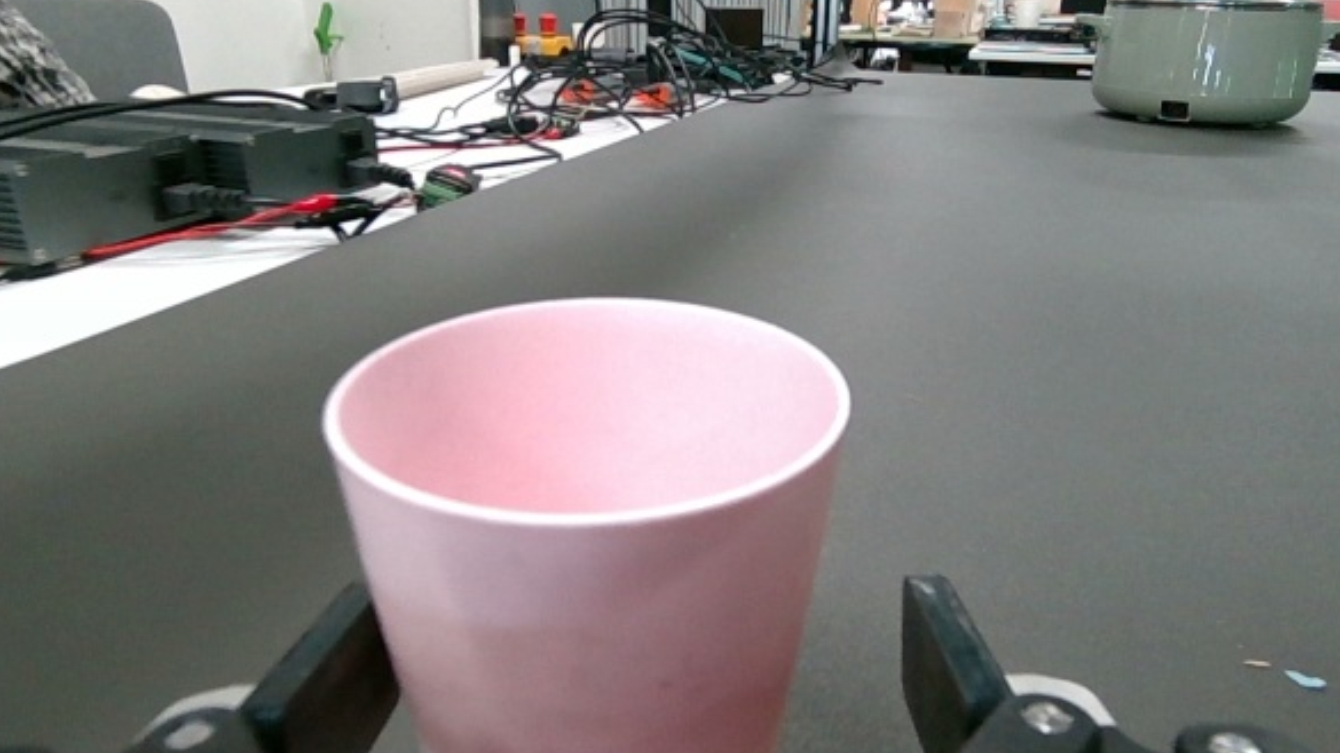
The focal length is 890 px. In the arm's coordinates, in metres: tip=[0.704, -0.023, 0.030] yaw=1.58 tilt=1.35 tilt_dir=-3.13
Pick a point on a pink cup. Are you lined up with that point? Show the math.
Pink cup: pixel (589, 479)
Spot straight below the gripper: (658, 749)
Gap right in the image ≈ -0.013 m
Gap up in the image ≈ 0.013 m
Image right, in the arm's axes = (cos(yaw), sin(yaw)) = (cos(1.58), sin(1.58)) = (-0.009, 1.000)
Image up, in the arm's axes = (-sin(yaw), cos(yaw)) = (-1.000, -0.009)
Move = gap right * image right + gap up * image up = -0.013 * (-0.009, 1.000) + 0.013 * (-1.000, -0.009) = (-0.013, -0.013) m
New position = tip + move = (0.704, -0.023) + (-0.013, -0.013) = (0.691, -0.036) m
Length of the move = sqrt((-0.013)^2 + (-0.013)^2) = 0.018 m
Lined up (within 0.02 m)? 0.018 < 0.02, so yes
